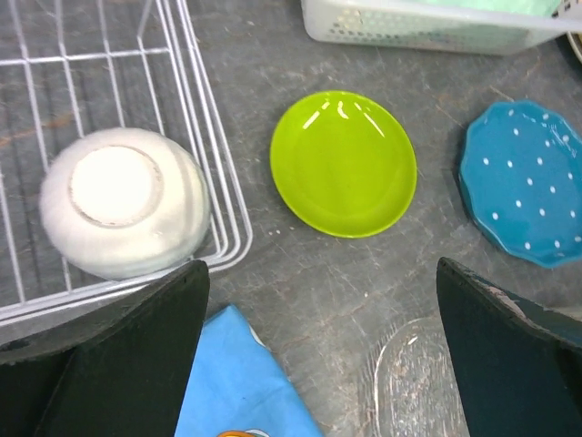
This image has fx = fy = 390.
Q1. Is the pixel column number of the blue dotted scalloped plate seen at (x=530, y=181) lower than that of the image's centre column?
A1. no

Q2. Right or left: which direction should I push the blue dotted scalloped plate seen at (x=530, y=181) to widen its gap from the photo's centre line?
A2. right

